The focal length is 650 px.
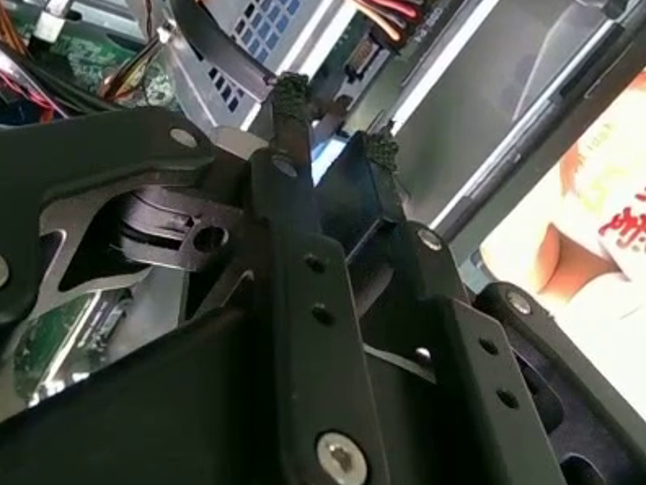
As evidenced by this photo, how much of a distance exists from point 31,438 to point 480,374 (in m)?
0.06

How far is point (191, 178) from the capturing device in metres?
0.11

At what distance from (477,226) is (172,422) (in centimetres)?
19.6

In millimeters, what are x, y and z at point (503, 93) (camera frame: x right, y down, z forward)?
(67, -55, 243)

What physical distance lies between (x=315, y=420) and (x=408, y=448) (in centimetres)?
1.8

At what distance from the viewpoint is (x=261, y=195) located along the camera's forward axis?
0.11 meters

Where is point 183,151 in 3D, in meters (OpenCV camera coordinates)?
(-0.023, -0.015, 0.106)

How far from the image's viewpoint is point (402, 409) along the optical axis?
0.09m

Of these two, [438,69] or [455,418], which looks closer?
[455,418]

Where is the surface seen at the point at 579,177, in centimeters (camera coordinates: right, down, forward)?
(28.1, -7.3, 73.1)

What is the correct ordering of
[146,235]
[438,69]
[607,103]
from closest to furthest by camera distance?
1. [146,235]
2. [438,69]
3. [607,103]

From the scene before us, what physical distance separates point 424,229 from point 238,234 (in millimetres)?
41

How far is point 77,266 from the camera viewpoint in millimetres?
103

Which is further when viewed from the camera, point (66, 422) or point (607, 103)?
point (607, 103)

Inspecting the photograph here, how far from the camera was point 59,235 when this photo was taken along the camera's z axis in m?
0.09

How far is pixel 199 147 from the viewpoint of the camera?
11.1 cm

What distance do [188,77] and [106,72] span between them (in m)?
0.09

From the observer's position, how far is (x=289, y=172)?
11.9 cm

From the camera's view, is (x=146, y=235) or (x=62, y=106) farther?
(x=62, y=106)

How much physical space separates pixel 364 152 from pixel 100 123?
68 mm

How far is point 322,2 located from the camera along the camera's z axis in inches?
7.33

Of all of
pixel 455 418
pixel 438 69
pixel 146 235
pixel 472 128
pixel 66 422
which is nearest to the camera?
pixel 66 422

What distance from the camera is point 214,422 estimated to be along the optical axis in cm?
7.1
